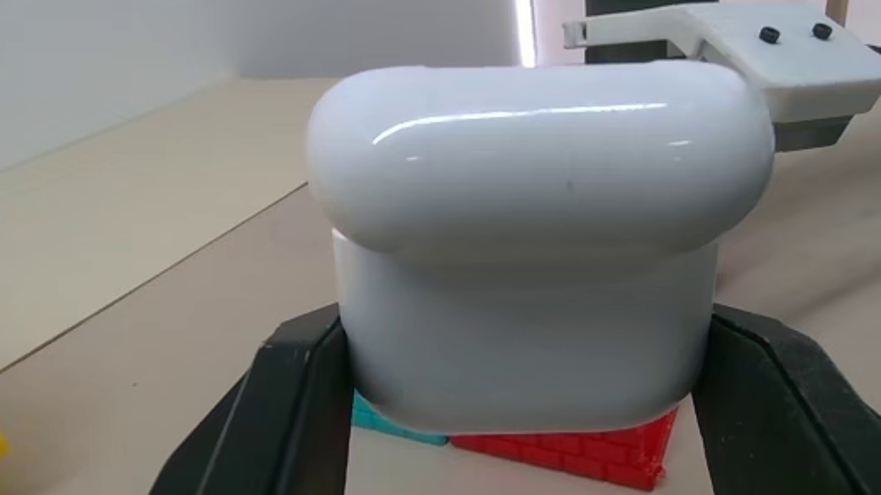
Q1. Tell me if the case is wider than 73 mm.
A1. No.

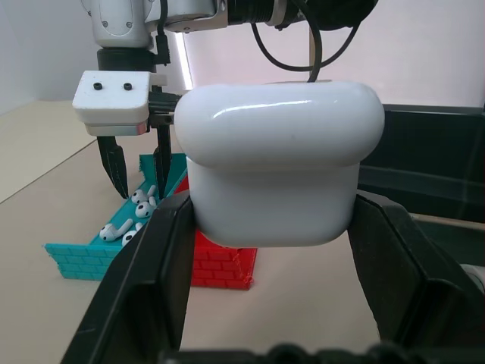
Q2. Tell me if the white case is wider than 30 mm.
A2. Yes.

